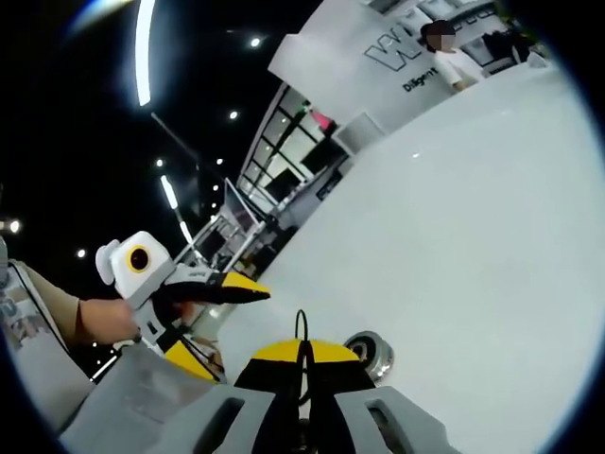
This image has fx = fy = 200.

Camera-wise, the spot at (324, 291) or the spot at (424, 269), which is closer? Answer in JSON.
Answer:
{"result": "spot at (424, 269)"}
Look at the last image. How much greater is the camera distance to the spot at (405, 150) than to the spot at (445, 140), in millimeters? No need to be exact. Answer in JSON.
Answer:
{"result_mm": 174}
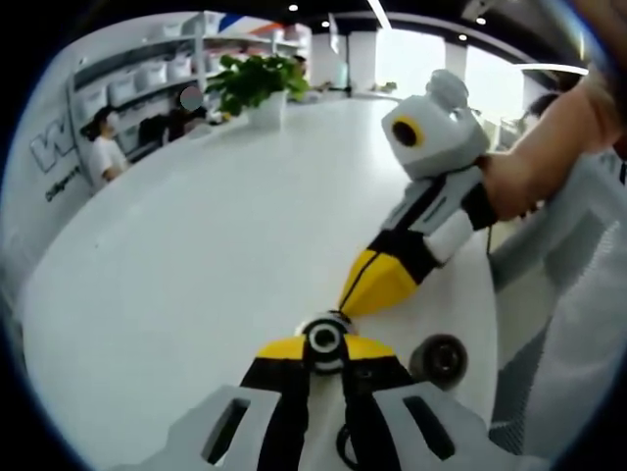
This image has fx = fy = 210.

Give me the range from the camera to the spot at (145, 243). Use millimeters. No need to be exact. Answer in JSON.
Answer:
{"result_mm": 224}
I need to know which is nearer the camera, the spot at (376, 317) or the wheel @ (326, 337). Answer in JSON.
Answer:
{"result": "wheel @ (326, 337)"}
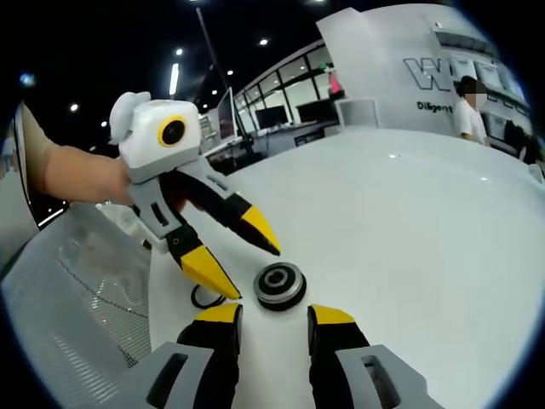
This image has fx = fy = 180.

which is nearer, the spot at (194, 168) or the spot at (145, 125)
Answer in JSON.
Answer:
{"result": "spot at (145, 125)"}
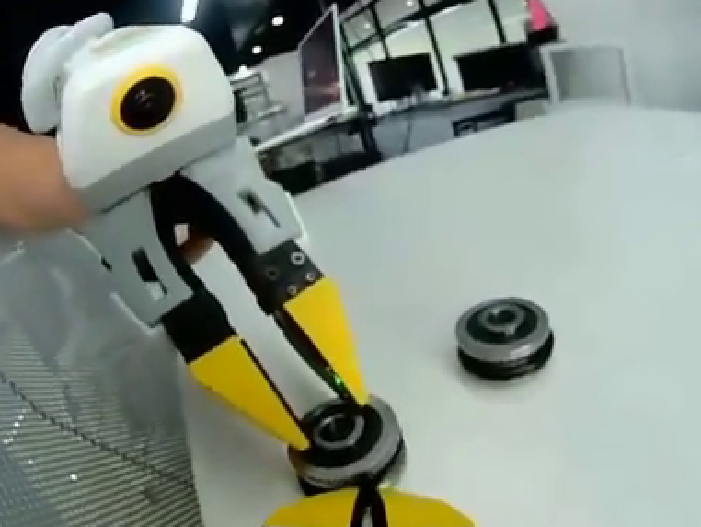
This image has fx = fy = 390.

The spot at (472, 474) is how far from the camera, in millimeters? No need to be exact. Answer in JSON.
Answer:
{"result_mm": 114}
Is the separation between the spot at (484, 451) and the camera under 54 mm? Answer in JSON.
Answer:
{"result": false}
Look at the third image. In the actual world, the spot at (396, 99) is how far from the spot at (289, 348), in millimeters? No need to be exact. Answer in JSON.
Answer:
{"result_mm": 2407}
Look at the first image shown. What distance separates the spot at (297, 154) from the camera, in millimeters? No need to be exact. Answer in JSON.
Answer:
{"result_mm": 3451}
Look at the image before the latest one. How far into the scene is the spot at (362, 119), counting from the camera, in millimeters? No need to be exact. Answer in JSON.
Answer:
{"result_mm": 1360}
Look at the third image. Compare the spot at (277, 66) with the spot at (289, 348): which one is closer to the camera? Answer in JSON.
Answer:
{"result": "spot at (289, 348)"}
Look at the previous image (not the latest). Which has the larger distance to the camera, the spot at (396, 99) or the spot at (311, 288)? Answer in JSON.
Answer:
{"result": "spot at (396, 99)"}
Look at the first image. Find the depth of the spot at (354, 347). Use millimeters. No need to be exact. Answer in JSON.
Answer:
{"result_mm": 132}
